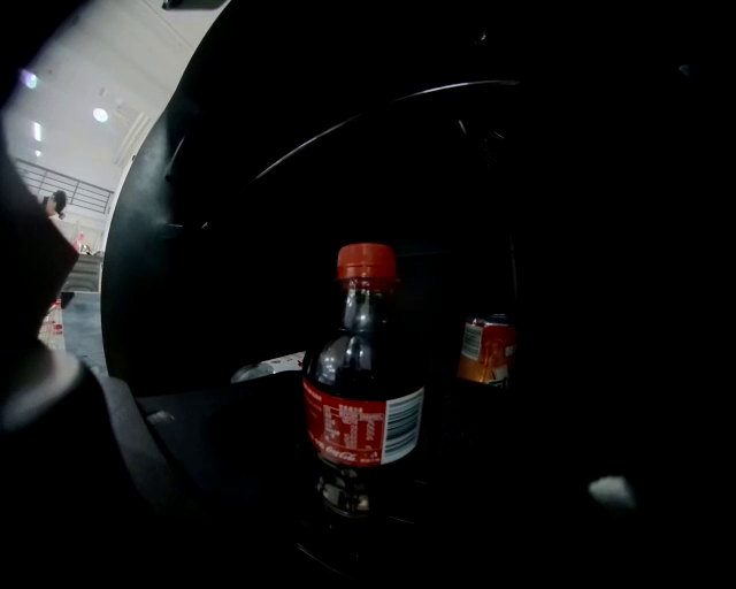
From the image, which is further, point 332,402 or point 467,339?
point 467,339

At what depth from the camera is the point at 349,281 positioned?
3.00 inches

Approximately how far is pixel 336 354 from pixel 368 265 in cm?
4.0

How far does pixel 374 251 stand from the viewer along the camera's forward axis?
0.245 ft

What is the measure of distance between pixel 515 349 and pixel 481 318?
2.04 inches

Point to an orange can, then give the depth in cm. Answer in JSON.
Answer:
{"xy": [488, 350], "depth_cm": 15.4}

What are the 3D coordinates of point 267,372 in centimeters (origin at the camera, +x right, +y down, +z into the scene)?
(-10.3, 9.0, 16.0)

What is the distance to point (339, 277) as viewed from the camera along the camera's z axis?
0.255 ft

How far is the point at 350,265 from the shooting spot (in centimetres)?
7.5

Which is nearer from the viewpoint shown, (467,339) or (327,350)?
(327,350)

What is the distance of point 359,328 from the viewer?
0.232 ft

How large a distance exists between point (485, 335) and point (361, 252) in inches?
6.63

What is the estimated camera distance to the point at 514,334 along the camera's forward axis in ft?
0.479

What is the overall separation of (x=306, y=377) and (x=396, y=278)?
60 millimetres

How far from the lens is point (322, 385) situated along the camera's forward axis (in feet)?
0.203

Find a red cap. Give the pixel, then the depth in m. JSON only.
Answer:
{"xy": [365, 261], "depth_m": 0.074}

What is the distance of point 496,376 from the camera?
0.145m

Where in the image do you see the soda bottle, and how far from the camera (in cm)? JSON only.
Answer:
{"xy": [362, 381], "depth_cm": 5.9}

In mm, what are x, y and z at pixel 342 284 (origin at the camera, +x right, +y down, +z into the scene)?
(-10, -2, 79)
